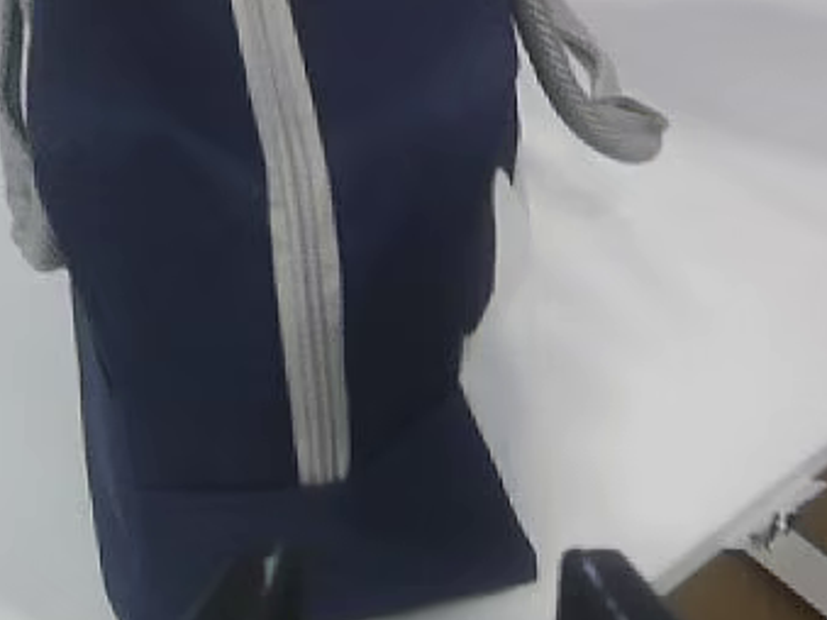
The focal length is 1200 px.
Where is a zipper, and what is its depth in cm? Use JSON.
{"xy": [303, 240], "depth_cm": 28.3}
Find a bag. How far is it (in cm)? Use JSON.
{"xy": [267, 1], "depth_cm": 29.0}
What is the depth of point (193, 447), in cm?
31.3
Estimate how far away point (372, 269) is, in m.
0.294
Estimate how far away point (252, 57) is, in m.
0.284
